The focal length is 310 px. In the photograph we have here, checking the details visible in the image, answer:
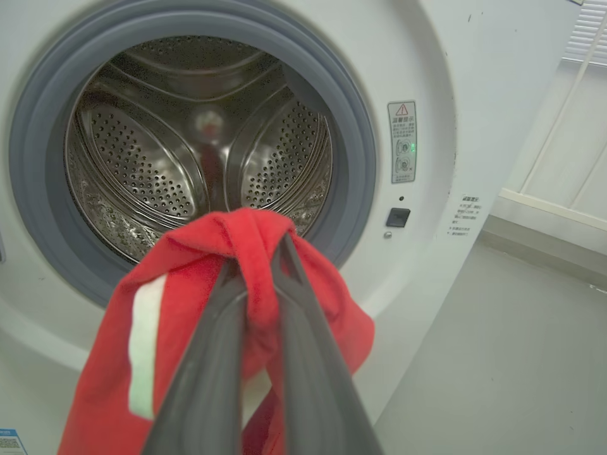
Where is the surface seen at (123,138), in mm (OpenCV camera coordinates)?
(-370, -184, 600)

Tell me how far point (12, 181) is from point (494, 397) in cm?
99.7

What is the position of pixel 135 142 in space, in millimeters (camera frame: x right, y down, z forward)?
(-349, -177, 610)

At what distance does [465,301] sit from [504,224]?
860mm

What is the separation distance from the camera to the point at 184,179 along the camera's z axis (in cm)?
66.6

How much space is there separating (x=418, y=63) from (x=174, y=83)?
46.8 cm

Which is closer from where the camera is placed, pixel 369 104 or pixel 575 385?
pixel 369 104

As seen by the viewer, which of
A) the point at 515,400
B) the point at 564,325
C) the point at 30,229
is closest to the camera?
the point at 30,229

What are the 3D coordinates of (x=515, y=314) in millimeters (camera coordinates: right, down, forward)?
(690, 286, 1098)

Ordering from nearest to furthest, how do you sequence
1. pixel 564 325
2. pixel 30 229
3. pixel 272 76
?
pixel 30 229 → pixel 272 76 → pixel 564 325

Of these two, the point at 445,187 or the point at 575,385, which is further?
the point at 575,385

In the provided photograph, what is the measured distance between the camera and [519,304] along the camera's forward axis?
115.8 centimetres

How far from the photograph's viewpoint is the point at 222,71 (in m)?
0.584

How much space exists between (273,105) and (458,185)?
0.439 meters

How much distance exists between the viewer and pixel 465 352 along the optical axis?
0.900 m

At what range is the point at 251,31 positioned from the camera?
237mm

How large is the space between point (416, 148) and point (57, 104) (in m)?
0.330

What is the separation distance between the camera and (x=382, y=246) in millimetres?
381

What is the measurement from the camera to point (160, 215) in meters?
0.693

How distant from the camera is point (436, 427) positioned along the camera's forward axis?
68.3cm

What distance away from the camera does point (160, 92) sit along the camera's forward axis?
562 mm

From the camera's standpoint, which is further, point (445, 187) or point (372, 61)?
point (445, 187)

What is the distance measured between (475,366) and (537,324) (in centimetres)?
37.4
